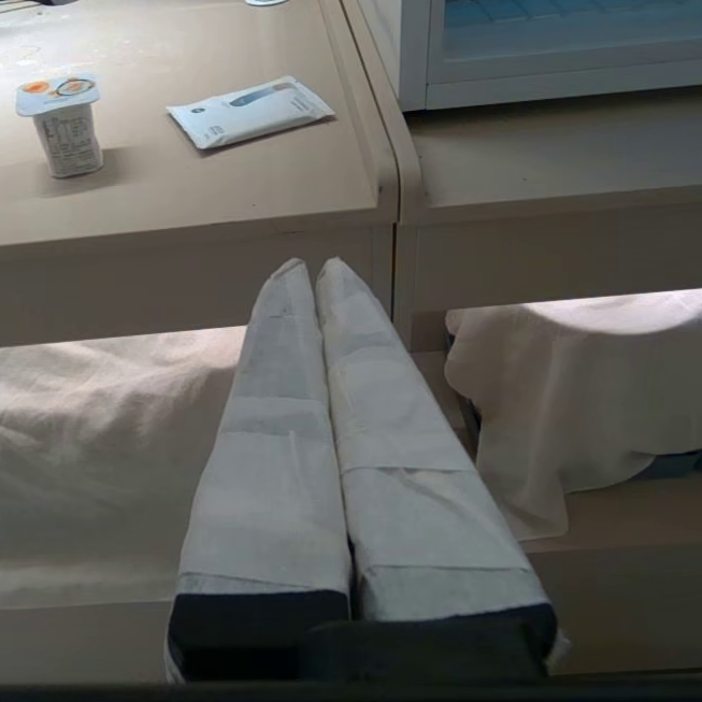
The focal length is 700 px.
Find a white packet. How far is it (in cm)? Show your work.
Pixel: (274, 106)
Endpoints: (183, 130), (316, 94)
Size in the image = √((316 − 183)² + (130 − 94)²) = 138 px
Actual size ≈ 12.4 cm
Distance = focal length × actual size ÷ size in the image = 700 × 12.4 ÷ 138 = 62.9 cm
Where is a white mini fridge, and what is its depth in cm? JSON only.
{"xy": [589, 10], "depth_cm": 57.2}
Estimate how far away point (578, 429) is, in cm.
79.1
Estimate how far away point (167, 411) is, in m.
0.796
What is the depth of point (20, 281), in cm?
52.3
